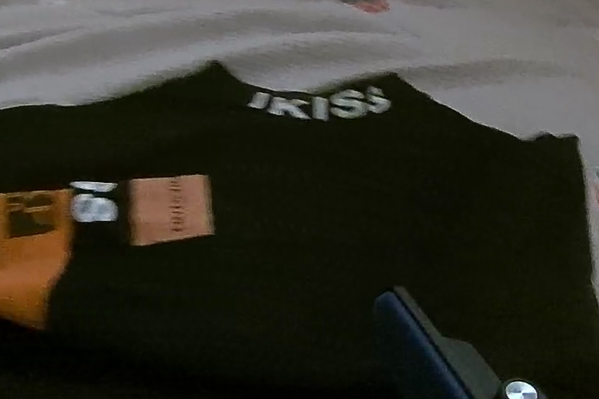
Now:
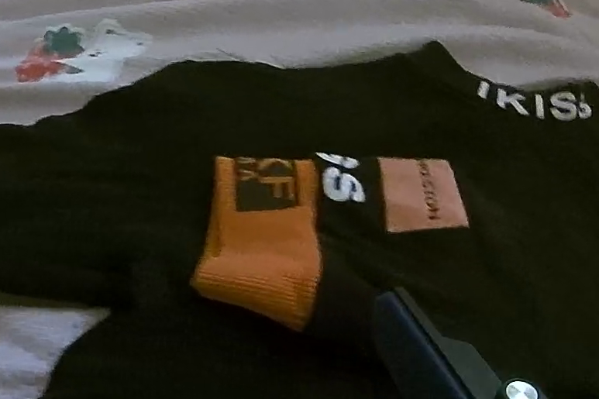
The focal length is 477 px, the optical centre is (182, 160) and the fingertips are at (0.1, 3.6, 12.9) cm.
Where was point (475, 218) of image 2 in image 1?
[222, 226]
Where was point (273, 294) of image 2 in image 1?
[14, 305]
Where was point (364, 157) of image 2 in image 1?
[122, 180]
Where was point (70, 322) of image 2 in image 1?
out of view
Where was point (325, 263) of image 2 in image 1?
[66, 277]
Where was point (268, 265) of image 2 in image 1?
[17, 282]
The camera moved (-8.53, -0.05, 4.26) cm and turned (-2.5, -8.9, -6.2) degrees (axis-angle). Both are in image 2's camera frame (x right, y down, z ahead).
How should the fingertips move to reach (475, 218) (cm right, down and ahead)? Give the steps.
Match in image 1: (222, 226)
Lens distortion: too large to triangulate
Depth ≈ 19.7 cm
Right of the camera ≈ 14.1 cm
Down from the camera ≈ 2.8 cm
From the fingertips = (right, down, depth) − fingertips = (14.1, 2.8, 19.7) − (0.1, 3.6, 12.9) = (14.0, -0.8, 6.8) cm
Between the fingers? no
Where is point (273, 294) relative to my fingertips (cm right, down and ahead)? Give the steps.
Match in image 1: (14, 305)
Lens distortion: too large to triangulate
Depth ≈ 17.6 cm
Right of the camera ≈ 3.5 cm
Down from the camera ≈ 5.1 cm
From the fingertips = (right, down, depth) − fingertips = (3.5, 5.1, 17.6) − (0.1, 3.6, 12.9) = (3.4, 1.5, 4.7) cm
Between the fingers? no
